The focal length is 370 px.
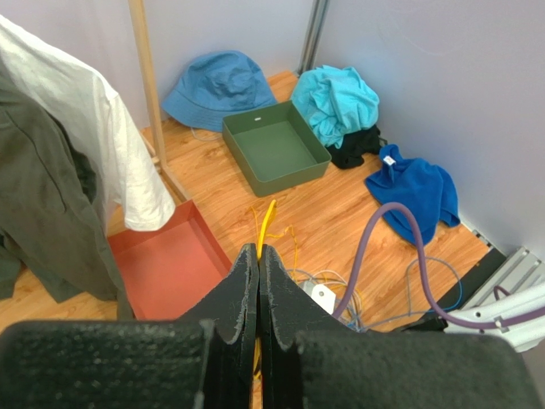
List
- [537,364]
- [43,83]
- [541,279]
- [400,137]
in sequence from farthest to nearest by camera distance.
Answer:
[400,137]
[541,279]
[537,364]
[43,83]

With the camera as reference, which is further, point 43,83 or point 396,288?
point 396,288

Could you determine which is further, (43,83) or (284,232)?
(284,232)

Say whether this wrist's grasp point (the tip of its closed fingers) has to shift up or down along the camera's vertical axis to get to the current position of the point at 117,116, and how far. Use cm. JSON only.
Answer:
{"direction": "up", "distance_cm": 11.3}

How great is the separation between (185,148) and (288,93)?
0.340m

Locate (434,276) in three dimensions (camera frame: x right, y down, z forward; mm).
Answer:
(330, 148, 760)

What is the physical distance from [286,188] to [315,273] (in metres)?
0.206

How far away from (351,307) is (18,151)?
22.77 inches

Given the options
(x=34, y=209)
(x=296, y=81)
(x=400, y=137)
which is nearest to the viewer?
(x=34, y=209)

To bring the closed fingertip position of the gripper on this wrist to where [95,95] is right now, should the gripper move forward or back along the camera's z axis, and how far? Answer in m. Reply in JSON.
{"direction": "forward", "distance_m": 0.218}

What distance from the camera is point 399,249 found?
78.7cm

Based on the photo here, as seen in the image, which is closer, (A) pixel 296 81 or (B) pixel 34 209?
(B) pixel 34 209

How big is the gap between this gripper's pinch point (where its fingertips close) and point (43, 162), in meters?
0.345

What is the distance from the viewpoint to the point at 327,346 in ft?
0.104

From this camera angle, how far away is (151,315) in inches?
24.98

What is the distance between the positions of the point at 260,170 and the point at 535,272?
635 mm

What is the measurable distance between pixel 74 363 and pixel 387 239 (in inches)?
31.92

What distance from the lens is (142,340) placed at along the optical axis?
0.031m

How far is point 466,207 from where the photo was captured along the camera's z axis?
0.868 m

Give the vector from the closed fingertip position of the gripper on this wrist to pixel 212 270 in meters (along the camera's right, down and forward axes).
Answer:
(-0.111, 0.105, 0.549)

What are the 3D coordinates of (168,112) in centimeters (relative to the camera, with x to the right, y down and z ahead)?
(-23.0, -20.3, 81.0)

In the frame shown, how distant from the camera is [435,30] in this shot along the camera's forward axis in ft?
2.443

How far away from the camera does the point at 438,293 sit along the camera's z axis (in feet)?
2.427

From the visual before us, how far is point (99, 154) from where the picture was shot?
1.418 ft

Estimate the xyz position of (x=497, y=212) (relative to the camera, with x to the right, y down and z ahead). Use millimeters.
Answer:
(491, 18, 816)

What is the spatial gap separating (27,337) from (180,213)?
695mm

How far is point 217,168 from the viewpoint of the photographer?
2.741 feet
